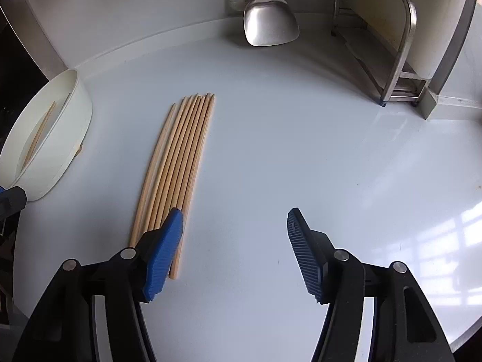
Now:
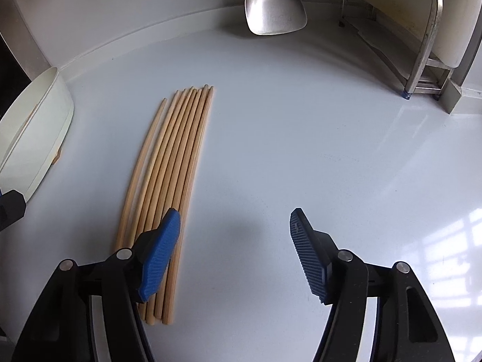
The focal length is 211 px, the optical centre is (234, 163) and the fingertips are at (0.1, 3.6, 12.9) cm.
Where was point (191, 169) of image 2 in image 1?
[193, 171]
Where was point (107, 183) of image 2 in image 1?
[121, 182]
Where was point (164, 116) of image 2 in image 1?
[173, 120]
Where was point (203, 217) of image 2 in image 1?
[205, 217]
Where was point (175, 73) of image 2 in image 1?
[182, 80]
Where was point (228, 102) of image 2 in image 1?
[226, 109]
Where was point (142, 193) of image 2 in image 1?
[154, 193]
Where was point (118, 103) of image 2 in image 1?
[133, 107]
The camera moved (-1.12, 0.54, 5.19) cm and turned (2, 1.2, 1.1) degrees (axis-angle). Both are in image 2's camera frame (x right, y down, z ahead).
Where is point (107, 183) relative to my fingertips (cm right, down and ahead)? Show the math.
In image 1: (121, 182)
Lens distortion: too large to triangulate
Depth by eye ≈ 18.9 cm
Right of the camera ≈ -13.2 cm
Down from the camera ≈ 2.0 cm
Offset = (right, down, depth) - fingertips = (-13.2, 2.0, 18.9) - (0.1, 3.6, 12.9) = (-13.3, -1.6, 6.0) cm
Between the fingers? no
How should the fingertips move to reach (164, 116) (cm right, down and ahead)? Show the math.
In image 1: (173, 120)
Lens distortion: small
Without the rotation = (173, 120) rotated by (-2, -1.2, -1.1) degrees = (168, 129)
Parallax in y = 129 - 116 = 13 px
Pixels from centre = 129 - 163 = -34 px
Depth = (focal length · move down - pixels from centre · move ahead) / parallax = (211 · 0.54 - (-34) · 5.19) / 13 = (113.94 - (-176.46)) / 13 = 290.4 / 13 = 22.3 cm
Right of the camera ≈ -7.9 cm
Down from the camera ≈ -5.3 cm
Offset = (right, down, depth) - fingertips = (-7.9, -5.3, 22.3) - (0.1, 3.6, 12.9) = (-8.0, -8.9, 9.4) cm
Between the fingers? no
